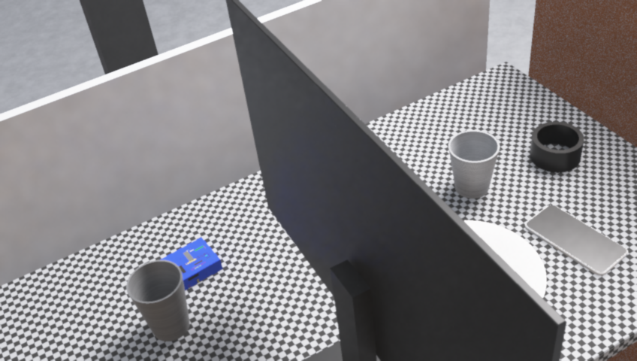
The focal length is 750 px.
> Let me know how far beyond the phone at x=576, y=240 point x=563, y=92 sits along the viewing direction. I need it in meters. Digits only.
0.42
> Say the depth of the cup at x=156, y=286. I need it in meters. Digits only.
1.22
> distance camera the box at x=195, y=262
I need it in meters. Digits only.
1.30
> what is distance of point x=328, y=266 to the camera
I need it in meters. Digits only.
1.03
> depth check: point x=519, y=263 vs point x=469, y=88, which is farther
point x=469, y=88
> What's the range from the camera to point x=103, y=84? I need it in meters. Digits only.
1.31
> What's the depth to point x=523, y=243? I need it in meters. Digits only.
1.27
